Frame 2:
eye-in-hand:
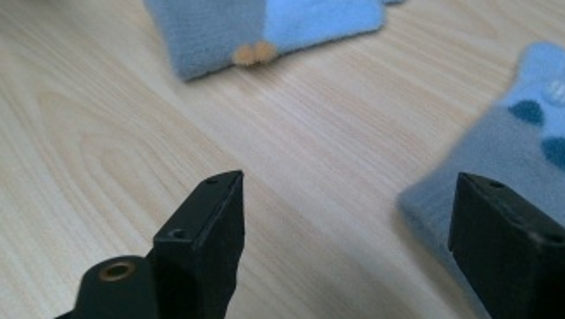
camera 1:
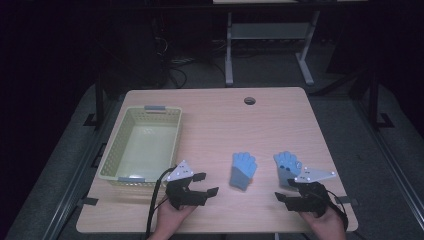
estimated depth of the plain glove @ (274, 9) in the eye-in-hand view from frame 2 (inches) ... 7.3
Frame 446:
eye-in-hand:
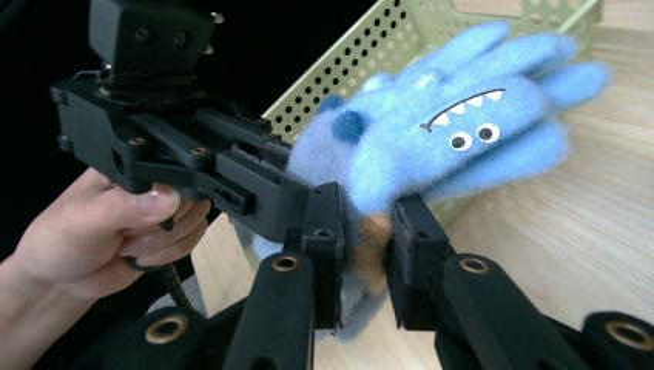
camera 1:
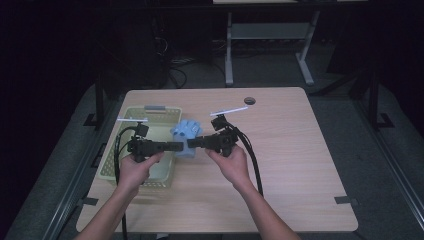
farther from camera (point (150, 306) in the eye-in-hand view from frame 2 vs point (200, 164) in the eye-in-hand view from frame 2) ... point (200, 164) in the eye-in-hand view from frame 2
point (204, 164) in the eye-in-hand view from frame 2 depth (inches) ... 6.3
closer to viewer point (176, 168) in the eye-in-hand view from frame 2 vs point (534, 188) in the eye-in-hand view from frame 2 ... point (534, 188) in the eye-in-hand view from frame 2
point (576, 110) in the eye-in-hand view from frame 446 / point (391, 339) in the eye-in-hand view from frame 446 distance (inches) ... 8.9
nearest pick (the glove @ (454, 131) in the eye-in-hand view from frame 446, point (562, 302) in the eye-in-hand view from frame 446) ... glove @ (454, 131) in the eye-in-hand view from frame 446
